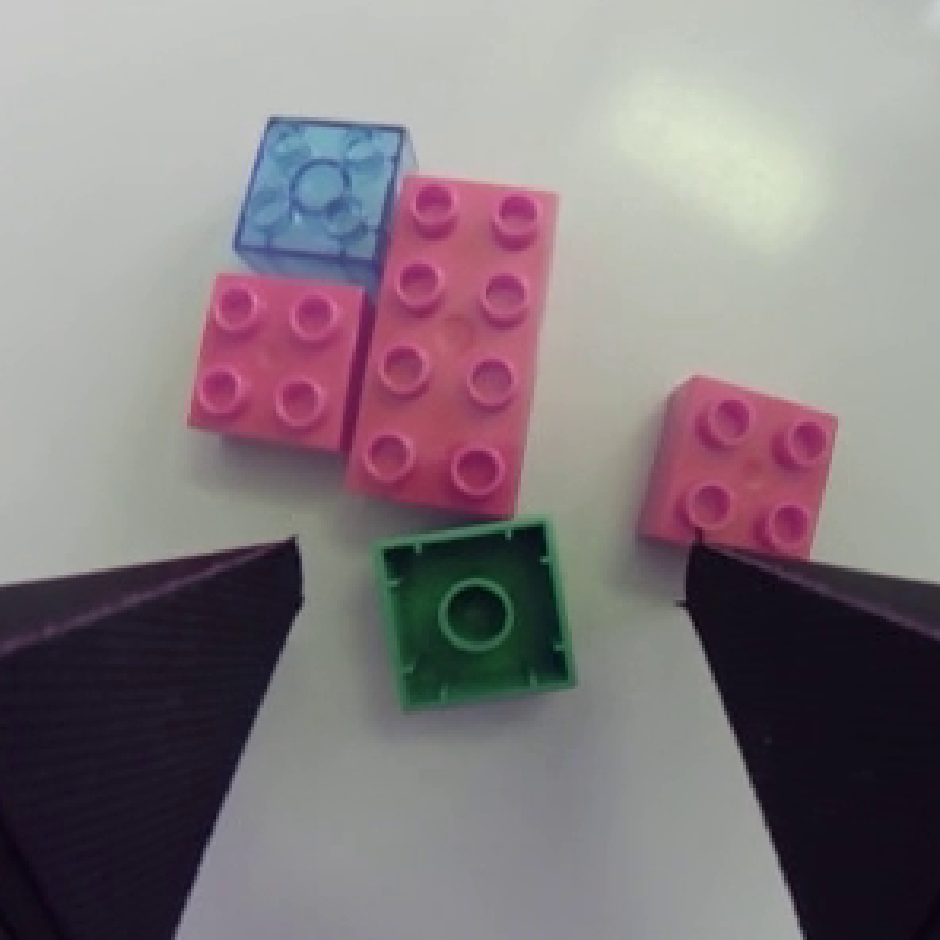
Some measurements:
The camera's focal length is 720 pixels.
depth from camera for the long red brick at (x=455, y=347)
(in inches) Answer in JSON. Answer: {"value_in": 5.2}
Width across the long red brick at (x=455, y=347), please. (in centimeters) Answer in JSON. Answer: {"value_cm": 3.1}
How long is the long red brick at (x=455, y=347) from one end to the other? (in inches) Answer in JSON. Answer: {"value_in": 2.5}
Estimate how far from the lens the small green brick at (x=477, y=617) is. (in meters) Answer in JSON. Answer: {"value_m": 0.126}
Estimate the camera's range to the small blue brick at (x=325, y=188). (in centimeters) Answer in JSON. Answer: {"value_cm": 14.0}
